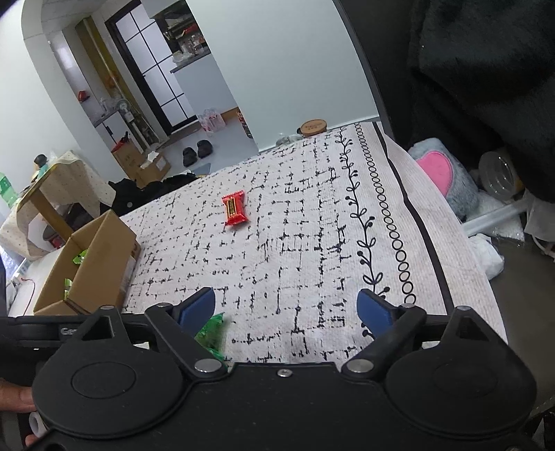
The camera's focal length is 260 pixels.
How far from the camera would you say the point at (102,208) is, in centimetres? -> 125.6 cm
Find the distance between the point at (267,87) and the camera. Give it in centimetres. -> 121.9 cm
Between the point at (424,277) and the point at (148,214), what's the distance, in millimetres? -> 532 mm
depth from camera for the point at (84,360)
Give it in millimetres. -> 46 mm
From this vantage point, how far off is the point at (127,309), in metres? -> 0.326 m
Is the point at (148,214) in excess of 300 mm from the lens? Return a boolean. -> true
